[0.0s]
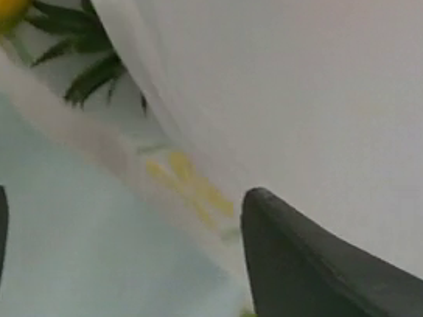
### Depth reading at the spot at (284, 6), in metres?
About 0.413 meters

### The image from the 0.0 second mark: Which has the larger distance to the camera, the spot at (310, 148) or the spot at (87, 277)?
The spot at (310, 148)

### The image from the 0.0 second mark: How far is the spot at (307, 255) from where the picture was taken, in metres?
About 0.105 meters

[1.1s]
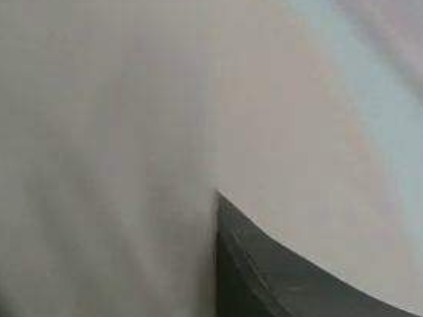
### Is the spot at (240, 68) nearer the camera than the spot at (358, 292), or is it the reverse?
The spot at (358, 292)

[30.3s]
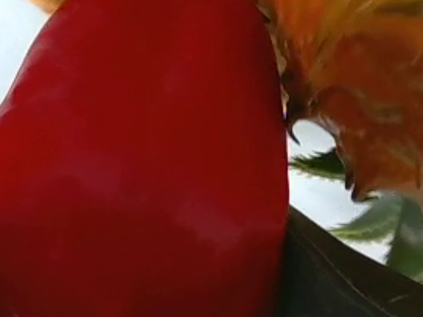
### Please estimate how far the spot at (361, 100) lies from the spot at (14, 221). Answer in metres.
About 0.063 meters

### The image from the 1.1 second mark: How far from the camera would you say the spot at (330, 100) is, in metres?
About 0.417 meters

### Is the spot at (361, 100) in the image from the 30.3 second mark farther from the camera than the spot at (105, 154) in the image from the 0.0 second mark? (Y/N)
N

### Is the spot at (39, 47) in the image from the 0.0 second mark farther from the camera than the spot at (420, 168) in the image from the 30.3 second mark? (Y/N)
Y

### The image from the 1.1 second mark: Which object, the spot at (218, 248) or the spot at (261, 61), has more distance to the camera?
The spot at (261, 61)

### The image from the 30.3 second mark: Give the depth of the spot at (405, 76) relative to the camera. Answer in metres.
About 0.098 meters

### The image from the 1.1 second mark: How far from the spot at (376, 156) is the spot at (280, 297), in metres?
About 0.362 meters

